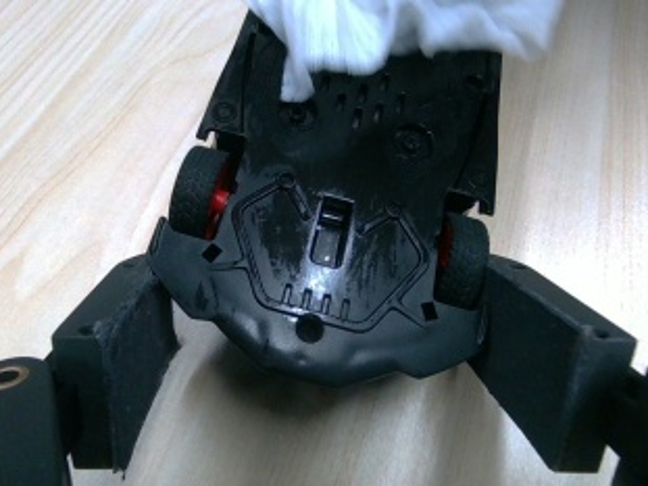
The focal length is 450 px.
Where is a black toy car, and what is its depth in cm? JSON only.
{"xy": [317, 249], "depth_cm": 8.2}
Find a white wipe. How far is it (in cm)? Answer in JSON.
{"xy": [342, 36], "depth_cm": 8.1}
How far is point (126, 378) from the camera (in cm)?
7.1
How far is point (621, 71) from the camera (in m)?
0.143
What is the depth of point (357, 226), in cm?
8.3
